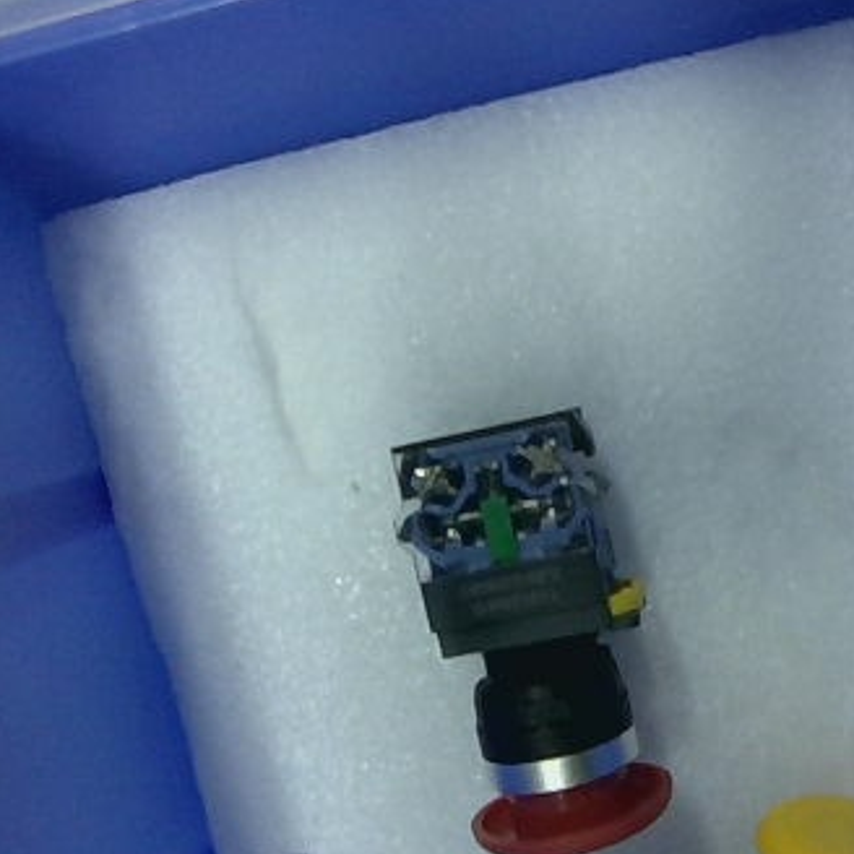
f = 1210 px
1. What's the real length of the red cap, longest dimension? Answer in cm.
3.6 centimeters
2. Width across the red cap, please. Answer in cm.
1.1 centimeters
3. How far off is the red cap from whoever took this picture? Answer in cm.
21.7 centimeters
